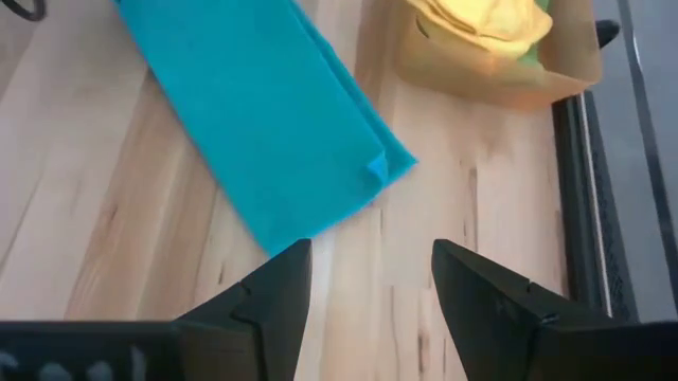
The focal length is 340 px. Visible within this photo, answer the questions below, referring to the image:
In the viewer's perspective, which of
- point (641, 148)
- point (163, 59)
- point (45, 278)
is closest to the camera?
point (45, 278)

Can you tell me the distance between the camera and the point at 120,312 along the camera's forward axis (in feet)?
0.76

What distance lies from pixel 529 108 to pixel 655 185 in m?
1.74

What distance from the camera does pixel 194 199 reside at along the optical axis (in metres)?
0.26

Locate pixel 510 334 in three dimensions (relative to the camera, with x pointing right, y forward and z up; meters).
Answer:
(0.033, 0.065, -0.027)

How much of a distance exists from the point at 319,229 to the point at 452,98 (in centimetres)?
19.5

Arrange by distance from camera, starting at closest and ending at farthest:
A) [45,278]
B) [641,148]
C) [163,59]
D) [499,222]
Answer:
[45,278] < [163,59] < [499,222] < [641,148]

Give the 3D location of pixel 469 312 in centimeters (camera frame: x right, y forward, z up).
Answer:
(3.1, 8.1, -2.8)

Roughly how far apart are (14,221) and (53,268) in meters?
0.04

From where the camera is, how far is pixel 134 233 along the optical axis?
24.8cm

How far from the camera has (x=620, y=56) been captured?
1.77m

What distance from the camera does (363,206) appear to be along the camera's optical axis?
295mm

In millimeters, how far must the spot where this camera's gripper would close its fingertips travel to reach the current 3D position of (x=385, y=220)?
189

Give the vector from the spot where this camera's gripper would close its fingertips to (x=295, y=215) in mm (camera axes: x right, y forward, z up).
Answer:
(-47, 168, 1)

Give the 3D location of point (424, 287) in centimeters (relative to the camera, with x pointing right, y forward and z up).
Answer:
(7.0, 28.7, -7.9)

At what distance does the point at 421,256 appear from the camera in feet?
0.96

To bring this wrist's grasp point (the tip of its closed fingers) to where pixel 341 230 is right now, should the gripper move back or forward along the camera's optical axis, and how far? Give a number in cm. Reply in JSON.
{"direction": "forward", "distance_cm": 17.6}

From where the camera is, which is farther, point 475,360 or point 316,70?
point 316,70

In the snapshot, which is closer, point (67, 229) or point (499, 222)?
point (67, 229)

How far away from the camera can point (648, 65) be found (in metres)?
1.80

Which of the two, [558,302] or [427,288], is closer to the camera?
[558,302]

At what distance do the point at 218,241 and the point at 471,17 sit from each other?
27.4 centimetres

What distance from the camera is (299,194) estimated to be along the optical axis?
283mm

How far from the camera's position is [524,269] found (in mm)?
314

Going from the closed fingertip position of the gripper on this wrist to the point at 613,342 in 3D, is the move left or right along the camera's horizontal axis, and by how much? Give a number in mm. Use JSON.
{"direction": "right", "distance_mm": 24}

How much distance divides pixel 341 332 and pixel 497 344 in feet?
0.69

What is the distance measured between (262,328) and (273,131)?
9.78 inches
